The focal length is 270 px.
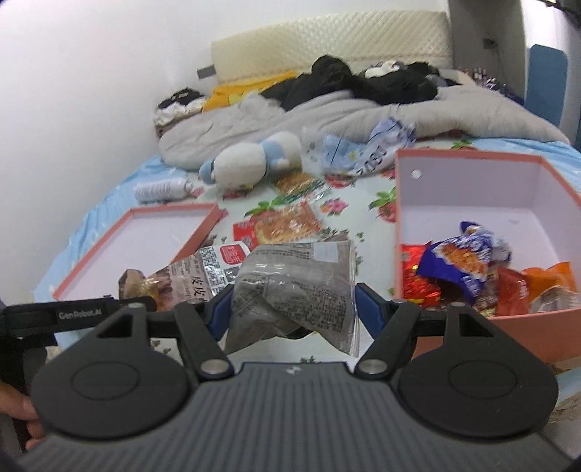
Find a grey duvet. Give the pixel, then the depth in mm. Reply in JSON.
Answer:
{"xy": [327, 113], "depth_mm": 755}

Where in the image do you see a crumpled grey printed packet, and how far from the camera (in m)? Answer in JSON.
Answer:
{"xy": [290, 286], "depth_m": 0.122}

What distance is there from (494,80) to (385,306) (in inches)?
89.00

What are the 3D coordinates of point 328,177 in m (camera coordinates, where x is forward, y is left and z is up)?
(0.623, -0.080, 0.113)

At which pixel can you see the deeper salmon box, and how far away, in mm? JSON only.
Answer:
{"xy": [468, 155], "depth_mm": 387}

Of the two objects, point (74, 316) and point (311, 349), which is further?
point (311, 349)

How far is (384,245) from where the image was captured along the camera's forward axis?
16.56 inches

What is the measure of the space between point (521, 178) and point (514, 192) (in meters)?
0.034

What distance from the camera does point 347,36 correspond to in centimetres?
154.3

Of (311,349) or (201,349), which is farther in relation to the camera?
(311,349)

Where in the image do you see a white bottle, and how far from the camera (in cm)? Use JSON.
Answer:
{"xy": [159, 189], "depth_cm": 70.1}

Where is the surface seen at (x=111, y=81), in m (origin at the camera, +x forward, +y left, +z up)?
(1.308, 1.234, 0.970)

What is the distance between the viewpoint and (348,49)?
1.596 meters

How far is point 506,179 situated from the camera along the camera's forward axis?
37.9cm

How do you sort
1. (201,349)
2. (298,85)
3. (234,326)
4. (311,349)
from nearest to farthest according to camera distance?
(201,349), (234,326), (311,349), (298,85)

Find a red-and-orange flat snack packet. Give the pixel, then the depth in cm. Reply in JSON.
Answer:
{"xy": [280, 227], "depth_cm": 51.3}

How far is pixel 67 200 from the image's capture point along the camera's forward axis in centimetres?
109.3

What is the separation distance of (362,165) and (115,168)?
1.592m

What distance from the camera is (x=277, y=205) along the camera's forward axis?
1.899 feet

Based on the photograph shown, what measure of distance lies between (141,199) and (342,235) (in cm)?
63.0

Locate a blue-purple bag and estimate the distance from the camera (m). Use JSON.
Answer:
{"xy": [468, 260], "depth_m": 0.293}

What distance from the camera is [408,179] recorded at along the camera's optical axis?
1.476ft

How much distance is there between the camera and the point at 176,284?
0.221 meters
